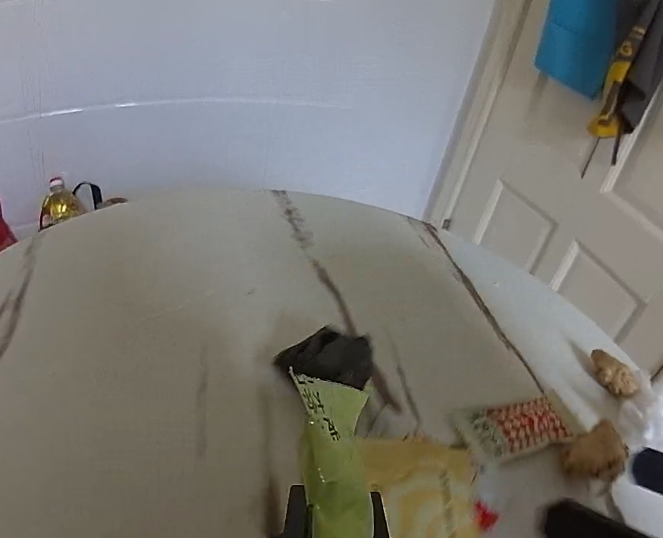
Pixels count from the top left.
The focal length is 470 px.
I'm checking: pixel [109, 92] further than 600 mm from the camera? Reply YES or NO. YES
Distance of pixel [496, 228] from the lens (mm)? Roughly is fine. 1383 mm
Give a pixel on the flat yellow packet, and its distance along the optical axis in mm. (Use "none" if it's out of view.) [427, 500], 207 mm
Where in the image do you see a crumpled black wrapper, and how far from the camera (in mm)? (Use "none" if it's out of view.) [329, 358], 268 mm
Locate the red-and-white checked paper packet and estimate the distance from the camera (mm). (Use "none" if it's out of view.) [516, 424], 268 mm
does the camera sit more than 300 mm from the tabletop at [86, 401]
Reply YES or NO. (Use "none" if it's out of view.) NO
